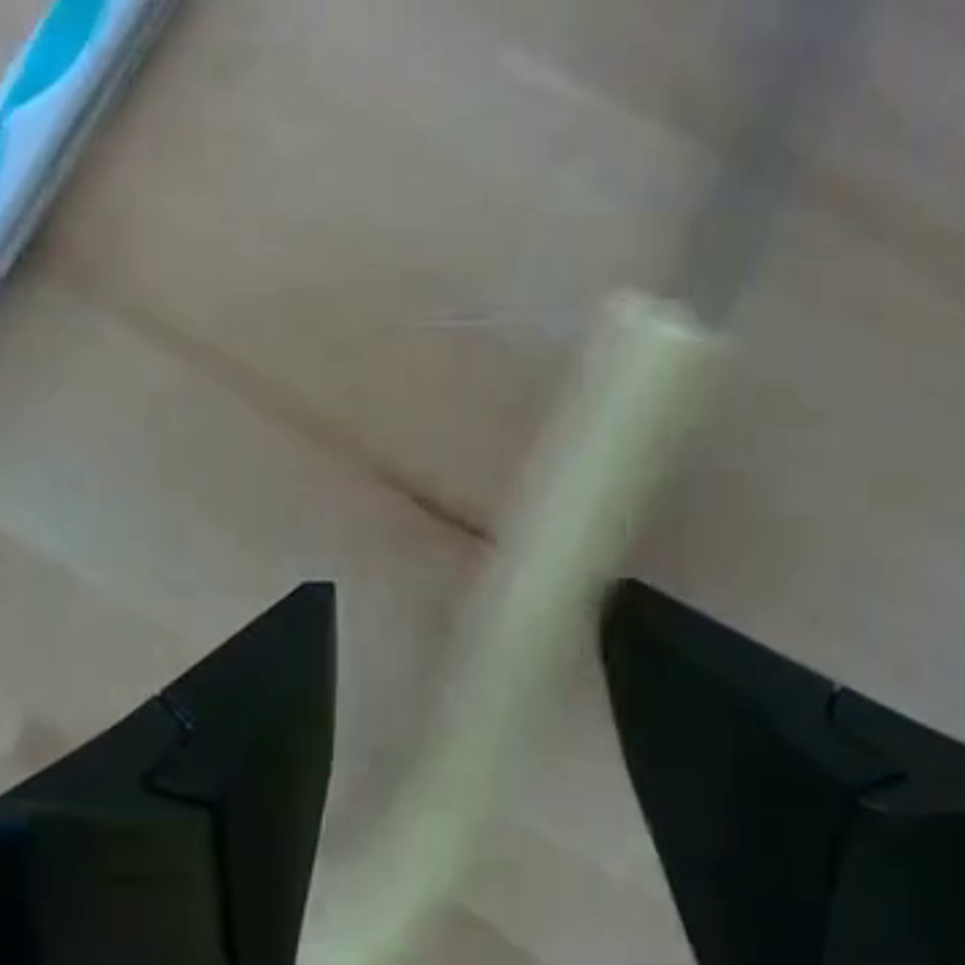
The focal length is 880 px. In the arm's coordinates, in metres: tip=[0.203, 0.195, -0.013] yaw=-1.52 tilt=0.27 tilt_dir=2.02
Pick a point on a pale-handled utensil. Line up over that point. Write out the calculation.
Pale-handled utensil: at (560, 536)
Spot straight below the gripper: (492, 624)
Offset right in the image ≈ 0.008 m
Offset up in the image ≈ 0.016 m
Image right, in the arm's axes = (cos(yaw), sin(yaw)) = (cos(-1.52), sin(-1.52)) = (0.051, -0.999)
Image up, in the arm's axes = (-sin(yaw), cos(yaw)) = (0.999, 0.051)
Move = offset right × image right + offset up × image up = 0.008 × (0.051, -0.999) + 0.016 × (0.999, 0.051) = (0.016, -0.007) m
New position = tip + move = (0.203, 0.195) + (0.016, -0.007) = (0.219, 0.188) m
Length of the move = √(0.016² + (-0.007)²) = 0.017 m
Lined up already (within 0.02 m)? 0.017 < 0.02, so yes
